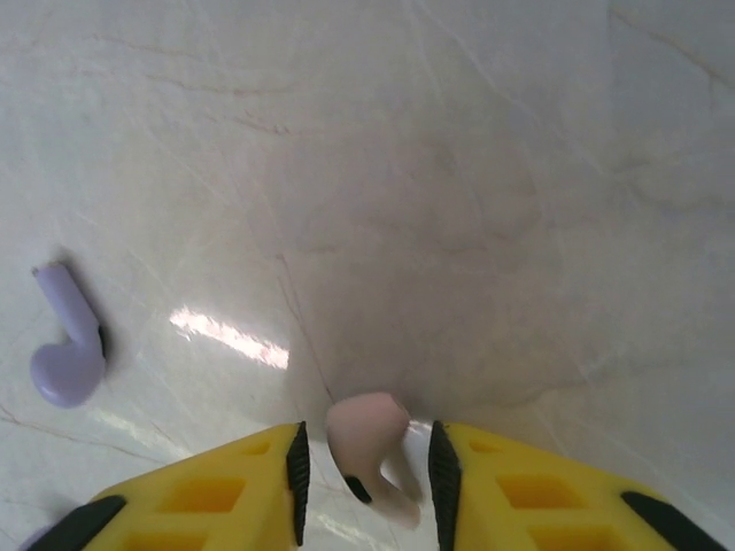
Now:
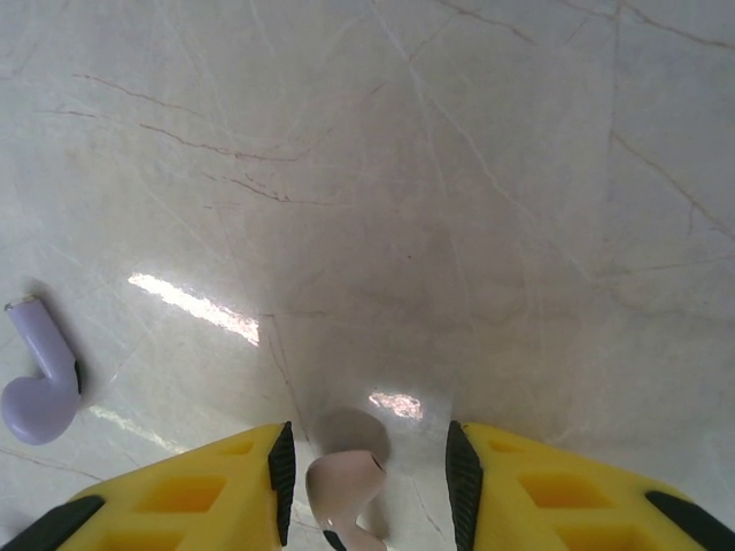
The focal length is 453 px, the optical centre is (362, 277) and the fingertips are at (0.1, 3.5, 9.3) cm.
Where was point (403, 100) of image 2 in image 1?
[390, 10]
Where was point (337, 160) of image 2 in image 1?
[331, 83]
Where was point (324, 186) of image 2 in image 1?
[321, 112]
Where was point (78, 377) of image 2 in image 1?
[102, 341]
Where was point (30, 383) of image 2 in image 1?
[58, 349]
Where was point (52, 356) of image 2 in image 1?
[77, 320]
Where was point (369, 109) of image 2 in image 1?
[357, 26]
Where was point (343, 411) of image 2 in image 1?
[361, 353]
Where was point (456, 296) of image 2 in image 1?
[465, 213]
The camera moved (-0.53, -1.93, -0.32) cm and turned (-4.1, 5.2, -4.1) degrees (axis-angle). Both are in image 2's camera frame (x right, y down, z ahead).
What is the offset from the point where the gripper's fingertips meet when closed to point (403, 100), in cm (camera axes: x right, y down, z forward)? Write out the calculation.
In image 1: (390, 10)
Lens distortion: small
Corrected for the turn = (390, 10) rotated by (4.1, -5.2, 4.1) degrees = (370, -33)
Shift in y = -33 - 100 = -133 px
Pixels from centre = -33 - 277 = -310 px
Depth = (focal length × move down - pixels from centre × move ahead) / shift = (453 × (-1.93) - (-310) × (-0.32)) / (-133) = (-874.29 - 99.2) / (-133) = -973.49 / (-133) = 7.3 cm
Right of the camera = (x - centre x) × depth / focal length = (403 - 362) × 7.3 / 453 = 0.7 cm
Down from the camera = (y - centre y) × depth / focal length = (100 - 277) × 7.3 / 453 = -2.9 cm
From the fingertips = (right, down, depth) - fingertips = (0.7, -2.9, 7.3) - (0.1, 3.5, 9.3) = (0.6, -6.4, -2.0) cm
Between the fingers? no
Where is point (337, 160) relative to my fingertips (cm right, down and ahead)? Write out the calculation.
In image 1: (331, 83)
Lens distortion: small
Corrected for the turn = (331, 83) rotated by (4.1, -5.2, 4.1) degrees = (303, 38)
Shift in y = 38 - 160 = -122 px
Pixels from centre = 38 - 277 = -239 px
Depth = (focal length × move down - pixels from centre × move ahead) / shift = (453 × (-1.93) - (-239) × (-0.32)) / (-122) = (-874.29 - 76.48) / (-122) = -950.77 / (-122) = 7.8 cm
Right of the camera = (x - centre x) × depth / focal length = (337 - 362) × 7.8 / 453 = -0.4 cm
Down from the camera = (y - centre y) × depth / focal length = (160 - 277) × 7.8 / 453 = -2.0 cm
From the fingertips = (right, down, depth) - fingertips = (-0.4, -2.0, 7.8) - (0.1, 3.5, 9.3) = (-0.5, -5.5, -1.5) cm
Between the fingers? no
